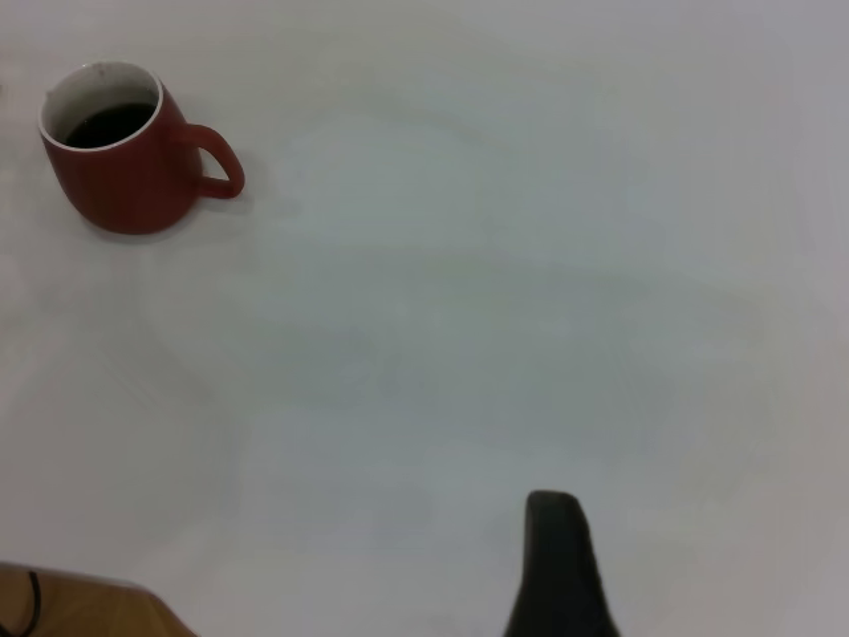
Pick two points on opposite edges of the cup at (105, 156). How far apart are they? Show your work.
Actual size ≈ 9.7 cm
Edges: (57, 179), (185, 120)
Size in the image = √((185 − 57)² + (179 − 120)²) = 141 px
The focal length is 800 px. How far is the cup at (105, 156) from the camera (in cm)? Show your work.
Depth = focal length × actual size ÷ size in the image = 800 × 9.7 ÷ 141 = 55.0 cm
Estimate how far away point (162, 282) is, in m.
0.571
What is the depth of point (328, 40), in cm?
68.8
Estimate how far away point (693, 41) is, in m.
0.686
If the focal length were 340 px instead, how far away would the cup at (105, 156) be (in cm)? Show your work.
Depth = focal length × actual size ÷ size in the image = 340 × 9.7 ÷ 141 = 23.4 cm
